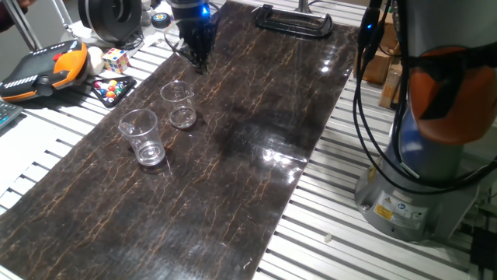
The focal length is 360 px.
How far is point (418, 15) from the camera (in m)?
0.469
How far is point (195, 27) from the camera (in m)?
0.723
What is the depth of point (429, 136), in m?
0.513
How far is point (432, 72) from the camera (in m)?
0.477
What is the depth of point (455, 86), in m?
0.466
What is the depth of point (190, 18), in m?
0.708
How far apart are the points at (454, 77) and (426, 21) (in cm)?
8.1
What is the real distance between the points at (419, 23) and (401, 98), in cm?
11.5
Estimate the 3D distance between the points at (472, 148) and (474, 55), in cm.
13.2
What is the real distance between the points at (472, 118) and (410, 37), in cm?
13.6
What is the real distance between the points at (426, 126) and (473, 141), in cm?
6.2
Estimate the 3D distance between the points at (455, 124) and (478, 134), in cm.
3.4
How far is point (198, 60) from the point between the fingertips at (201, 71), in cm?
4.8
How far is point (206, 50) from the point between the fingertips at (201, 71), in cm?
5.6
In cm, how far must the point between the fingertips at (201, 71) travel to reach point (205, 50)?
5.7
